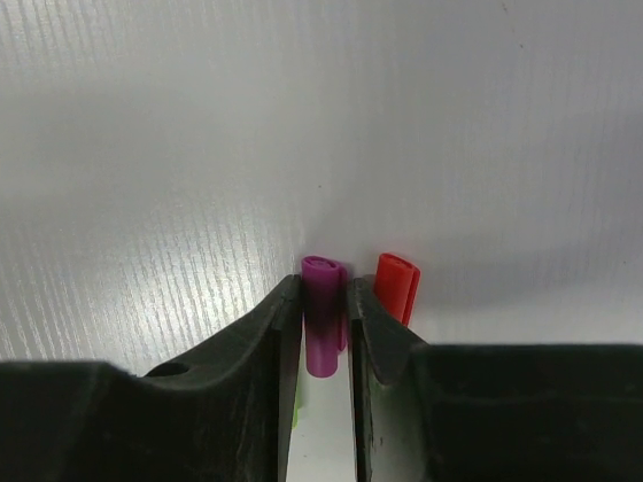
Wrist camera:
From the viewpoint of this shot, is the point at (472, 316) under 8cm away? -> nope
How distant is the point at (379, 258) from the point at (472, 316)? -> approximately 3.9cm
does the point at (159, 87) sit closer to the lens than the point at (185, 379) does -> nope
